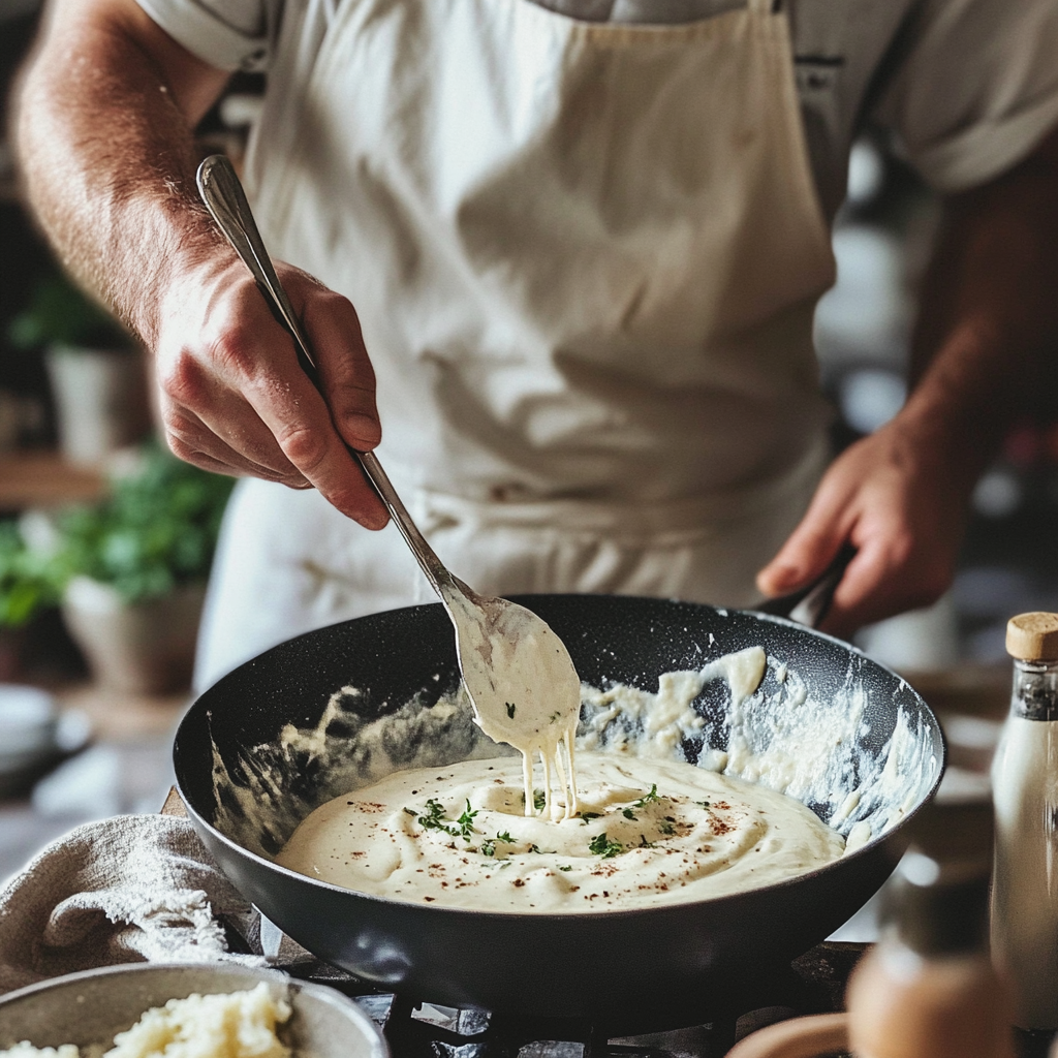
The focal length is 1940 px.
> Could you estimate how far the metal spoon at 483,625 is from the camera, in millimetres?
798
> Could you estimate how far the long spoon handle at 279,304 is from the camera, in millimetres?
708
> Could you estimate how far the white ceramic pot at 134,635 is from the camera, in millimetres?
1688
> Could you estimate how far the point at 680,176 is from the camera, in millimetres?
929
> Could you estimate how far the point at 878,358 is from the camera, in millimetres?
1693
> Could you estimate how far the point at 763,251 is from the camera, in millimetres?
956
